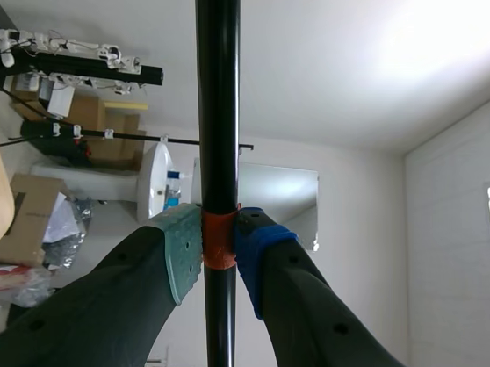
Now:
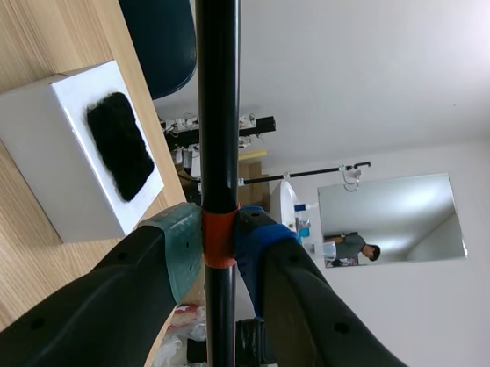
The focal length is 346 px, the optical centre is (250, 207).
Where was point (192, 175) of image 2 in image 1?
[50, 110]
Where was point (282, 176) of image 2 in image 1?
[159, 139]
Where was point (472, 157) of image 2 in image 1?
[340, 162]
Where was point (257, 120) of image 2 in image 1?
[143, 67]
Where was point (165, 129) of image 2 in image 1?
[17, 42]
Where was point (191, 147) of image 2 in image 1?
[54, 77]
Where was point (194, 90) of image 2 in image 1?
[67, 5]
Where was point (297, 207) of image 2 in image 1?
[170, 174]
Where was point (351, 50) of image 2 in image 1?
[260, 22]
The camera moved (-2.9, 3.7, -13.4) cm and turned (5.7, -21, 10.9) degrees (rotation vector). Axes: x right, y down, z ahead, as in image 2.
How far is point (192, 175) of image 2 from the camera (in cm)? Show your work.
In image 1: (50, 110)
Lens distortion: small
Corrected for the turn = (50, 110) rotated by (-5.7, 21, -10.9) degrees = (187, 179)
Shift in x = 187 - 192 = -5 px, too small to triangulate
Depth by eye ~ 226.4 cm
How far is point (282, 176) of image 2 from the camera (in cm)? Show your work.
In image 1: (159, 139)
Lens distortion: small
Corrected for the turn = (159, 139) rotated by (-5.7, 21, -10.9) degrees = (280, 182)
Shift in y = 182 - 176 = 6 px, too small to triangulate
Depth by eye ~ 184.5 cm
